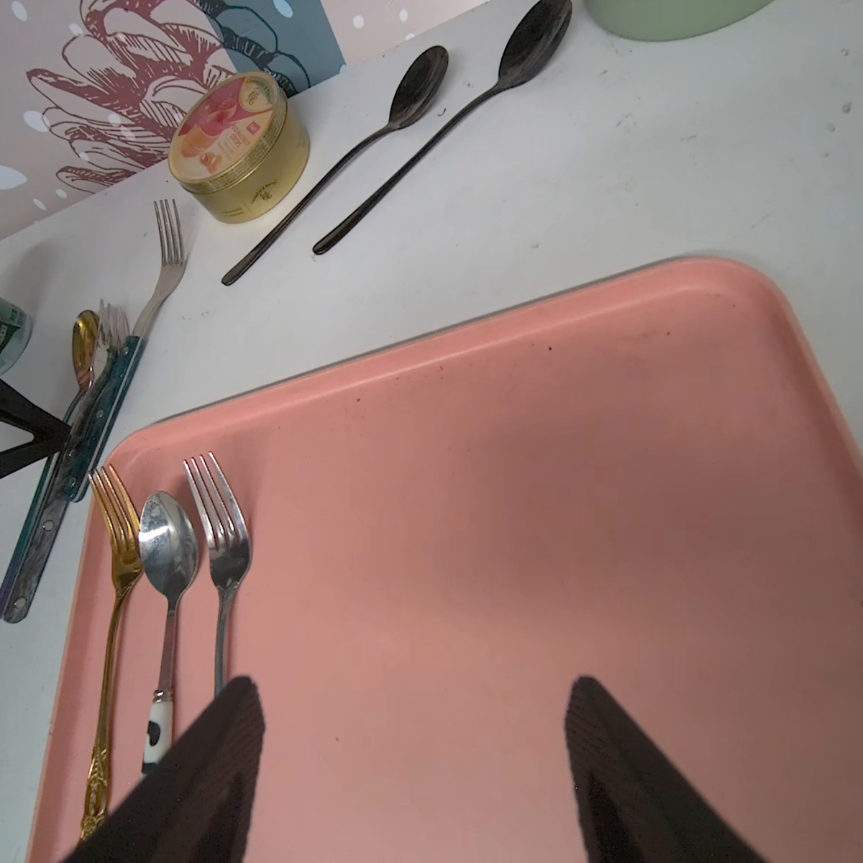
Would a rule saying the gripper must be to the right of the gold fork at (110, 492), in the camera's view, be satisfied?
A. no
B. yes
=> B.
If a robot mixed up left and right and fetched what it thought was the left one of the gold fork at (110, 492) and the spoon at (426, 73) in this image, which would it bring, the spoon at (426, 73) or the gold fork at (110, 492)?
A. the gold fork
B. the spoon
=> B.
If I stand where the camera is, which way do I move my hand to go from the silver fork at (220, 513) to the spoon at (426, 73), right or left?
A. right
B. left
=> A.
